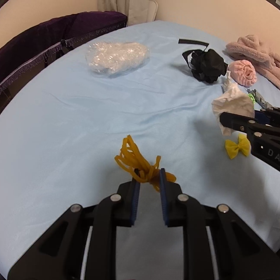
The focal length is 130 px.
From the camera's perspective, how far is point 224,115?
13.1 centimetres

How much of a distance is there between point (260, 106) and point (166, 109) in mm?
292

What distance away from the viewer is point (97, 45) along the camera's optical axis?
0.218 metres

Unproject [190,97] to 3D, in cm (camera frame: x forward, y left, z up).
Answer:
(23.9, -10.0, 8.4)

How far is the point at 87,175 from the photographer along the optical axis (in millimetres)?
171

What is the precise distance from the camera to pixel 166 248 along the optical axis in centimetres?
12.6

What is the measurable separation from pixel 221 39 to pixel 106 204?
0.951 m

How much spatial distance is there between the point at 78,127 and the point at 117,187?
117 mm

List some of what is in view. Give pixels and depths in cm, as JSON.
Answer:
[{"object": "yellow bow", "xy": [238, 148], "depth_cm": 18.1}]

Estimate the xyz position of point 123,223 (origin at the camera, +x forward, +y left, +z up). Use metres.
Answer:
(0.065, 0.010, -0.048)

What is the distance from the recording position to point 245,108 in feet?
0.368

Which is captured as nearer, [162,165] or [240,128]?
[240,128]

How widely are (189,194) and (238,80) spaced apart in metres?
0.346

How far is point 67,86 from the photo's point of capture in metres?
0.256

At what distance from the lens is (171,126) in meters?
0.207

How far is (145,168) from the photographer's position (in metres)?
0.126

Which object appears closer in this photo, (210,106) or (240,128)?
(240,128)

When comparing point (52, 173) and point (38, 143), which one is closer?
point (52, 173)
